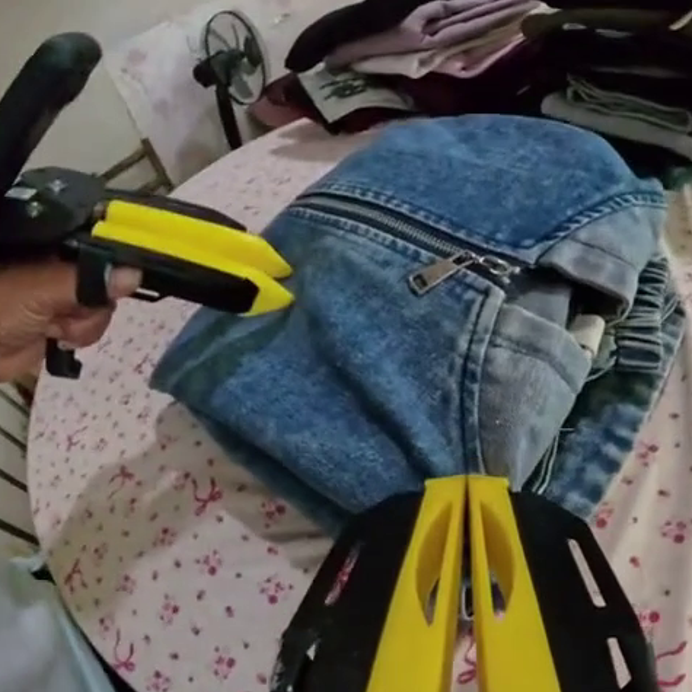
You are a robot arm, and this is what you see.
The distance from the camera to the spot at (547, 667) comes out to 4.7 cm.
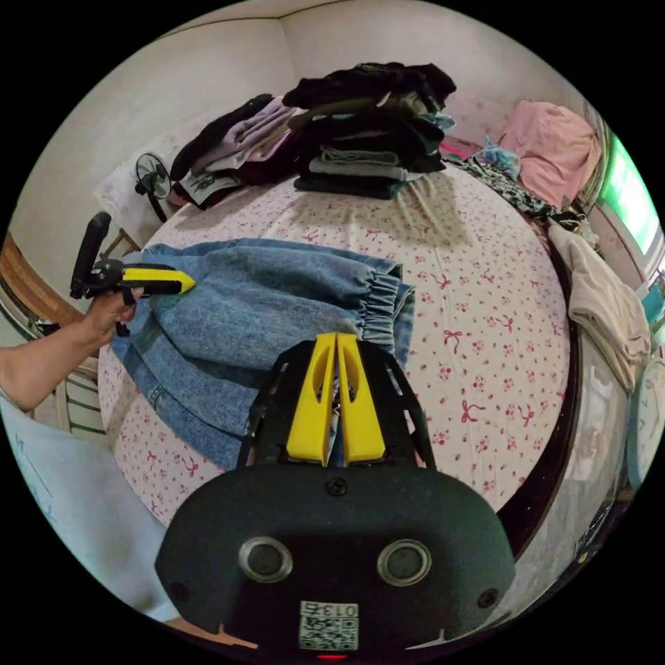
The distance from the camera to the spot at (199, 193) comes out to 49.3 cm.
